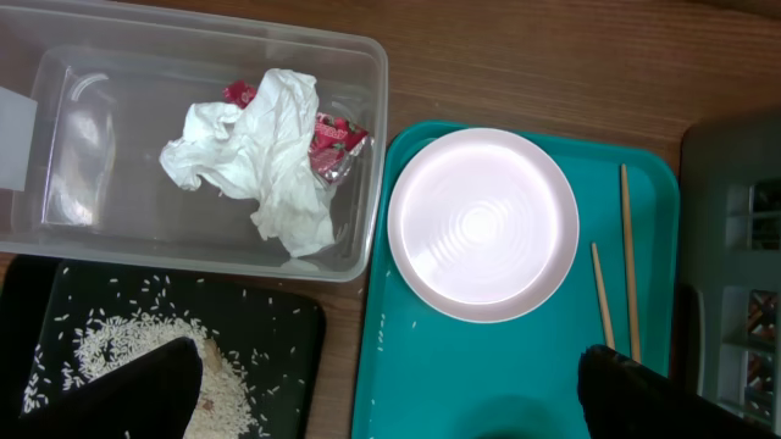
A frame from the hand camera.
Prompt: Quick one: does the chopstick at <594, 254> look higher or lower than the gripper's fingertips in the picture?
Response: higher

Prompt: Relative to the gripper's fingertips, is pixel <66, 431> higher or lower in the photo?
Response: lower

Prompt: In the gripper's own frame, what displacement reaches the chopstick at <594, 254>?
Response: right: 20.8 centimeters, down: 13.6 centimeters, forward: 27.7 centimeters

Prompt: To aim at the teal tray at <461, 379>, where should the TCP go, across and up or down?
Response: right: 6.9 centimeters, down: 23.8 centimeters

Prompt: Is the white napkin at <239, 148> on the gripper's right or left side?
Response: left

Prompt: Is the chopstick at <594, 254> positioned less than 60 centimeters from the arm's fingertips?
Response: yes

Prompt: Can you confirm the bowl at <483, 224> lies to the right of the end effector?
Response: yes

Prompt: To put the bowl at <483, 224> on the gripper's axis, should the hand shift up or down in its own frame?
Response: down

